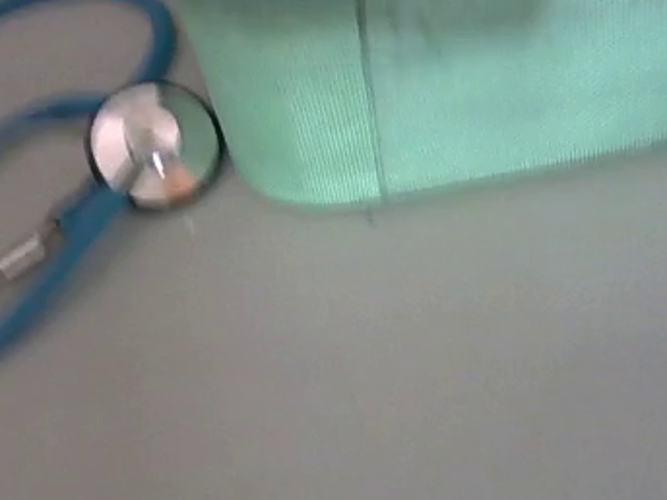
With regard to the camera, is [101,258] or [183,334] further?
[101,258]

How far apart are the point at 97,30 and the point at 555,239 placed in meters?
0.215

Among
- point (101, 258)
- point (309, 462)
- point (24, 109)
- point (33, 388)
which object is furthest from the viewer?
point (24, 109)

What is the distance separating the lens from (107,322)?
0.233m

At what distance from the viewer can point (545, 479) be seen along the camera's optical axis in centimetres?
18.5

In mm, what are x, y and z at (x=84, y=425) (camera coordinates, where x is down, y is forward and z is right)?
(50, 212, -70)

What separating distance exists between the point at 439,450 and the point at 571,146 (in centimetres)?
10.5

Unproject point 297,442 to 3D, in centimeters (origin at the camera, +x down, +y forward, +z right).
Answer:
(5.1, 20.0, -1.0)

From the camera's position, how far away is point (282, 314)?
0.226 meters

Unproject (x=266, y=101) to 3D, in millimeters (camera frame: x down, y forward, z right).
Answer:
(-43, 221, -19)

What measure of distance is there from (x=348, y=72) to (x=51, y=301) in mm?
117

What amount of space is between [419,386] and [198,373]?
0.063 meters

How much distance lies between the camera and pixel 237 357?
0.219 m

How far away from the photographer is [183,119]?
259 millimetres

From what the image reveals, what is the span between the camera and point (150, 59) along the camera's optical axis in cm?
30.3

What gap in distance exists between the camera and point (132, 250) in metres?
0.249

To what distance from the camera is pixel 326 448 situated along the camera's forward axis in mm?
198

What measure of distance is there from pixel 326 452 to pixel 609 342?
0.082 meters

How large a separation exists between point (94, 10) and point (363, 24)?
0.617ft

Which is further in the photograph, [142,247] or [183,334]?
[142,247]

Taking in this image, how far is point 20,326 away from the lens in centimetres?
23.2

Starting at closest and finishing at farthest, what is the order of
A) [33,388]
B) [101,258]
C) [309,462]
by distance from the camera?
[309,462] → [33,388] → [101,258]

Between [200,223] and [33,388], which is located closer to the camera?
[33,388]
